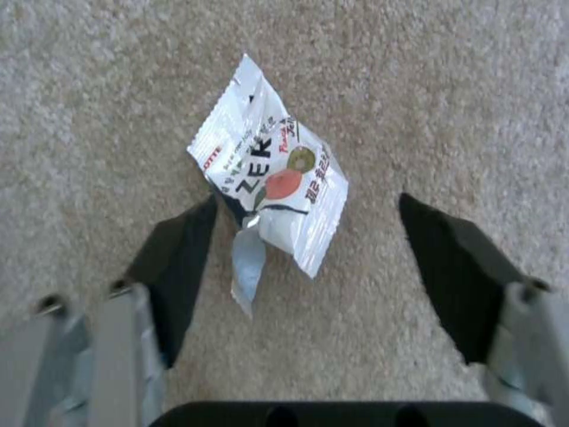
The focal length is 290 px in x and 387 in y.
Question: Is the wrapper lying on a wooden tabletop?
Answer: No, the wrapper is lying on carpet.

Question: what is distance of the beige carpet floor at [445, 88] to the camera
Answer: 5.8 inches

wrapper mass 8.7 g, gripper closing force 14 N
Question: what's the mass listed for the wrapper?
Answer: 8.7 g

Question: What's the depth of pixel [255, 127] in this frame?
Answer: 5.6 inches

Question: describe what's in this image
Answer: A crumpled snack wrapper with printed text lies on a carpet between the two fingers of a gripper.

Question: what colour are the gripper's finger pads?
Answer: Black

